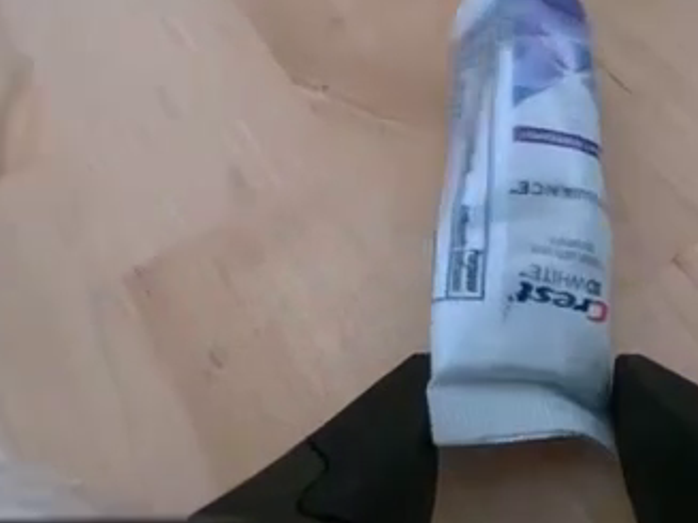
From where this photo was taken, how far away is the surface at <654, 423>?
3.2 in
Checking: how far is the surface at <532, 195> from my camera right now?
3.8 in
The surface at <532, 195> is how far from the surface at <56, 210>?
3.7 in
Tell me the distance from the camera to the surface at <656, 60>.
5.1 in
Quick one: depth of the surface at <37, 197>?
5.7 in
